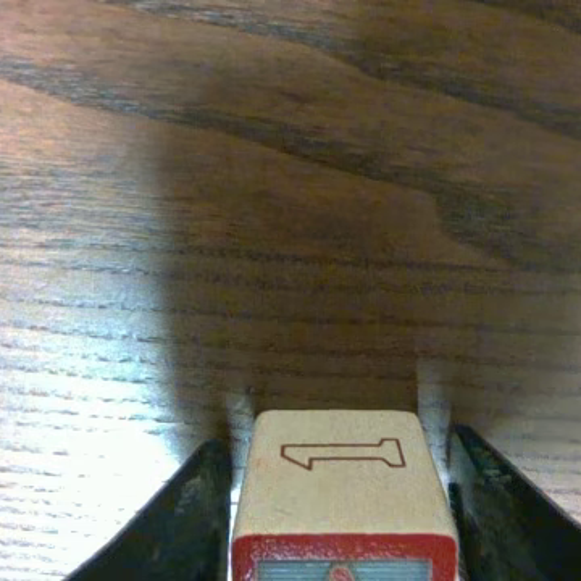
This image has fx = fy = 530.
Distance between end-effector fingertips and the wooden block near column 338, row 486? 19mm
